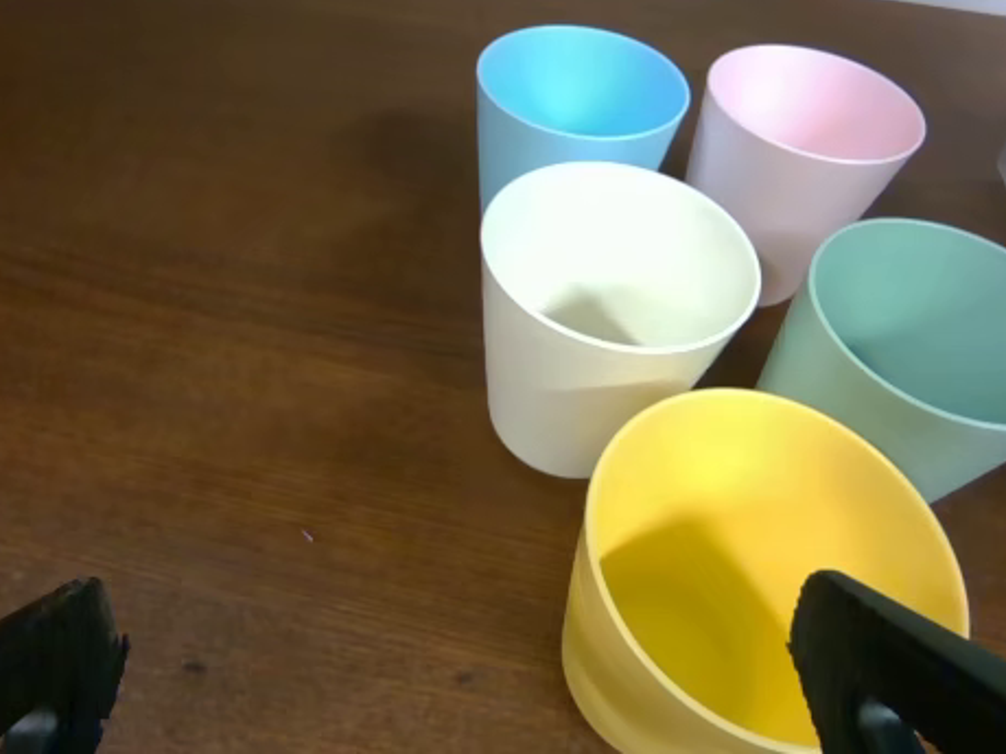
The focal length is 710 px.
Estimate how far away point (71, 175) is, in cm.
33.5
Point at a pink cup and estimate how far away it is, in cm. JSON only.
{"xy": [814, 105], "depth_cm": 28.2}
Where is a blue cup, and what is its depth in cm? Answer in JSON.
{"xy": [580, 90], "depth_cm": 28.5}
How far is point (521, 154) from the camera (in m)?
0.241
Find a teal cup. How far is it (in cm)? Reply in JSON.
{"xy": [939, 348], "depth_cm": 23.0}
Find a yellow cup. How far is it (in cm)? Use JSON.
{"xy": [746, 495], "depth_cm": 18.4}
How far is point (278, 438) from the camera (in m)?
0.250
